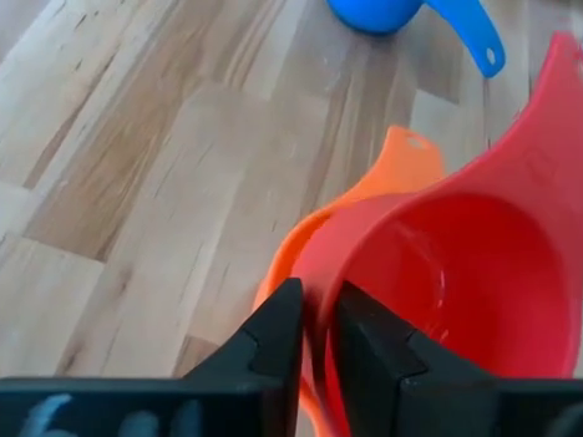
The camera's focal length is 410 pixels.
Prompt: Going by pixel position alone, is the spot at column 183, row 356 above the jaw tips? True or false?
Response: false

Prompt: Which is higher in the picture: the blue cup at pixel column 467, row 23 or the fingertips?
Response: the blue cup at pixel column 467, row 23

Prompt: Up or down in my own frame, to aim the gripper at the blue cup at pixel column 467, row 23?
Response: up

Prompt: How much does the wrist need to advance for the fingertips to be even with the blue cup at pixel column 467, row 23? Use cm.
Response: 17.3 centimetres

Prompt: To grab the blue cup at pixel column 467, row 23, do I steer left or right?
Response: right

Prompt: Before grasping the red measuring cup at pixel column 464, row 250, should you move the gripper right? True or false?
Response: true

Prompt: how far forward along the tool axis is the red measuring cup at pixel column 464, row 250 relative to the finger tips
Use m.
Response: 0.016 metres

